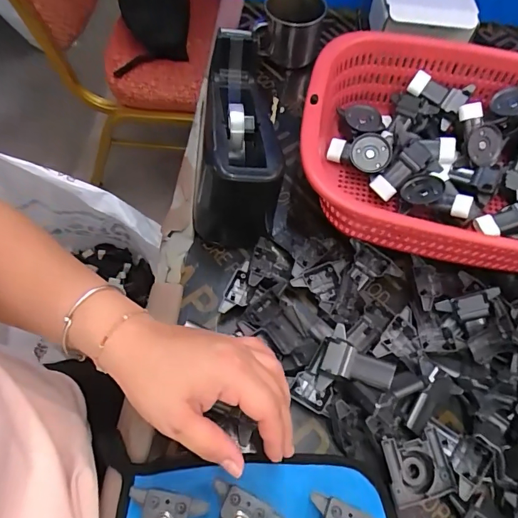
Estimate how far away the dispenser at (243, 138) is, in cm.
43.0
